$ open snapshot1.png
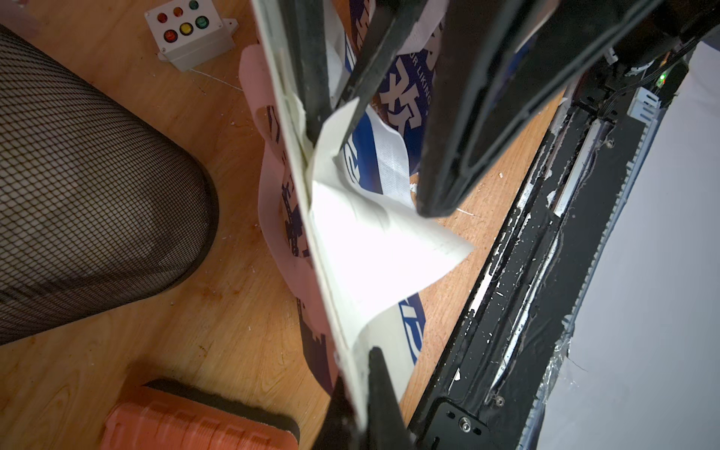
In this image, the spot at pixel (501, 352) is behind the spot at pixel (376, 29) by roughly 21.2 cm.
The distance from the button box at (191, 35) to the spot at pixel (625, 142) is 59.1 cm.
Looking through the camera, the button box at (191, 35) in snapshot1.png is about 31.4 cm away.
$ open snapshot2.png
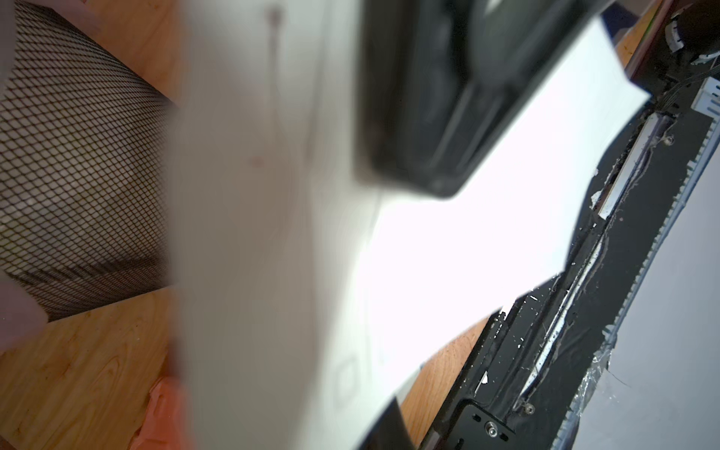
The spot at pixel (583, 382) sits 29.3 cm from the camera.
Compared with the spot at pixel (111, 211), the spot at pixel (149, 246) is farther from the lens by 3.8 cm.
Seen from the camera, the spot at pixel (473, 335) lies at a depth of 30.6 cm.
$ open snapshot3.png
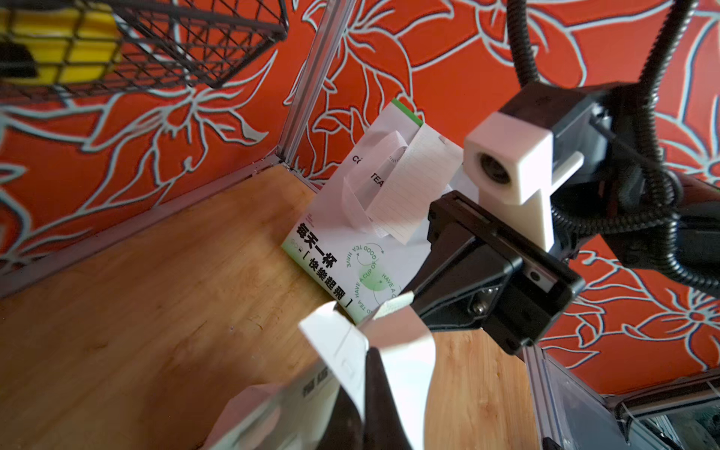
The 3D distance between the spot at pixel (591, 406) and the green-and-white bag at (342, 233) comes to 73.5 cm.
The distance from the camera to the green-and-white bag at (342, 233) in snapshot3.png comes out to 36.4 cm.
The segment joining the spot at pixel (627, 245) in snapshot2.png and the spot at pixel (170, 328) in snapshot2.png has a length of 58.0 cm.
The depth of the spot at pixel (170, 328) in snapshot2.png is 32.5 cm.
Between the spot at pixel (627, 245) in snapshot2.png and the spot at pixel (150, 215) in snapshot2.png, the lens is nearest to the spot at pixel (150, 215) in snapshot2.png.
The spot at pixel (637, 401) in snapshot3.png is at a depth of 59.7 cm.
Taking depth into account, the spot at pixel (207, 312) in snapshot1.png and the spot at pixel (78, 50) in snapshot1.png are 37.9 cm apart.
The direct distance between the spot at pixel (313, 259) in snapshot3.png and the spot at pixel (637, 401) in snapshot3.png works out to 83.4 cm.
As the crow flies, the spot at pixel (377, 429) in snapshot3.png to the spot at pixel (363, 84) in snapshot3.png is 54.7 cm.
